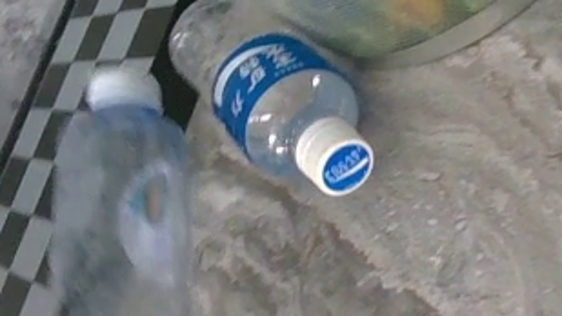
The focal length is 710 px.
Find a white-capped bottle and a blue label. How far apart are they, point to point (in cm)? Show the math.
White-capped bottle: at (288, 106), depth ≈ 32.4 cm
Blue label: at (264, 60), depth ≈ 34.1 cm
Gap across the image ≈ 2.7 cm
Depth gap = 34.1 − 32.4 = 1.7 cm
Distance = √(gap across the image² + depth gap²) = √(2.7² + 1.7²) = 3.2 cm
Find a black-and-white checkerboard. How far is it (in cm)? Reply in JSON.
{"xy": [126, 0], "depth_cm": 51.8}
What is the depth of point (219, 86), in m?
0.359
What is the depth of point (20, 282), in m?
0.463
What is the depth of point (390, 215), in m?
0.339
